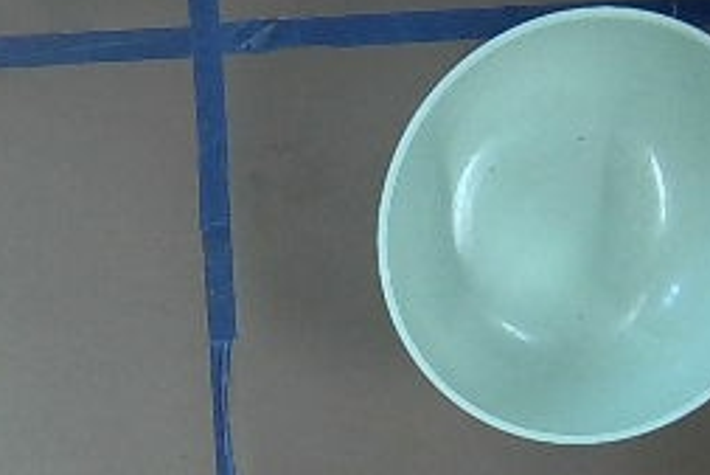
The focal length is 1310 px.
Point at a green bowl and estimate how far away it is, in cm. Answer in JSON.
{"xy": [593, 209], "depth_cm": 45.5}
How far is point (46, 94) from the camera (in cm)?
43.9
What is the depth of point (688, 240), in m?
0.45
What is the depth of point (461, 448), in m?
0.48
